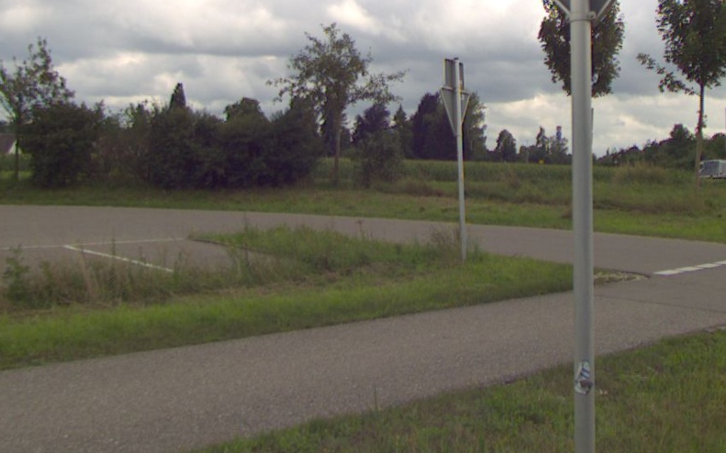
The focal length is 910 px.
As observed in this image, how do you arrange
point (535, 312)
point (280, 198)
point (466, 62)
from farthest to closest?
point (280, 198)
point (466, 62)
point (535, 312)

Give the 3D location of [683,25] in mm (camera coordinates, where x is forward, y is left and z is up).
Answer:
(24839, -8834, 5336)

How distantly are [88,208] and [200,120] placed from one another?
18.9ft

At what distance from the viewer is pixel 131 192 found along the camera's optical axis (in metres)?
29.6

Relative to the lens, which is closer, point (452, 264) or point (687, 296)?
point (687, 296)

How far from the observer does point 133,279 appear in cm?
1145

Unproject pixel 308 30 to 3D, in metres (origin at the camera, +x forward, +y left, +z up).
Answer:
(29.42, 1.77, 6.15)

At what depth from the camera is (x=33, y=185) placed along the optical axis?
99.5 ft

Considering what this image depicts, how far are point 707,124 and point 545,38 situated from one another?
6.02 m

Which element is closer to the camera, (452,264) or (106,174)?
(452,264)

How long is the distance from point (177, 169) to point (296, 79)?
486cm

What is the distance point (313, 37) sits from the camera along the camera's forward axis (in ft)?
97.4

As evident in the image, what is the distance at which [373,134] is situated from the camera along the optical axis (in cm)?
3029

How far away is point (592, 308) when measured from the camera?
10521 millimetres

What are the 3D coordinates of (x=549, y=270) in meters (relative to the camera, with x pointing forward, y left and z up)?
(13.62, -2.78, -0.61)

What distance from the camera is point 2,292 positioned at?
33.7 feet

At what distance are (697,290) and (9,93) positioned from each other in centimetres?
2448

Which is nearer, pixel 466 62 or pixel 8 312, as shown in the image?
pixel 8 312

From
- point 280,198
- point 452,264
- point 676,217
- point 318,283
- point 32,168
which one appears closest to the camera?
point 318,283

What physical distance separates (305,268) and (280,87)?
17.3m

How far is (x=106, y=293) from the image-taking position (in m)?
11.1

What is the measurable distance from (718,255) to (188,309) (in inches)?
413

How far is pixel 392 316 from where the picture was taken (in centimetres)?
987
